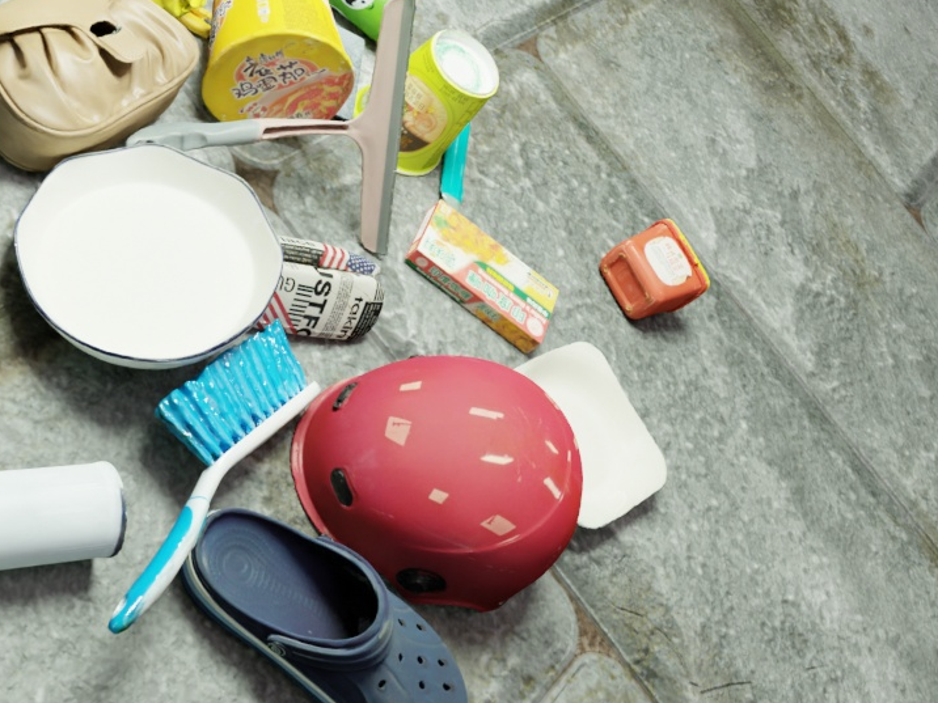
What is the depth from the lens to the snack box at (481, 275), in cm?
117.8
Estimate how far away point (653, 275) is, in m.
1.241
